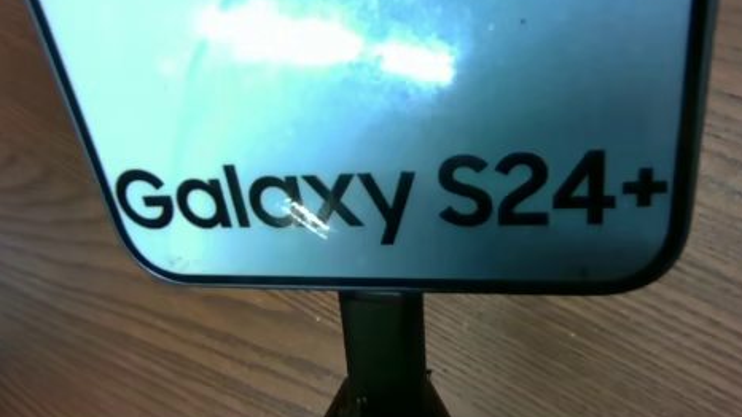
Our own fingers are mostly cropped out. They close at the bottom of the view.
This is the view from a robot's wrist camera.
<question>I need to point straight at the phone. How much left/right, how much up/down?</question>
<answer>0.1 cm left; 5.8 cm up</answer>
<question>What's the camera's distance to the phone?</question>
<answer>5.5 cm</answer>
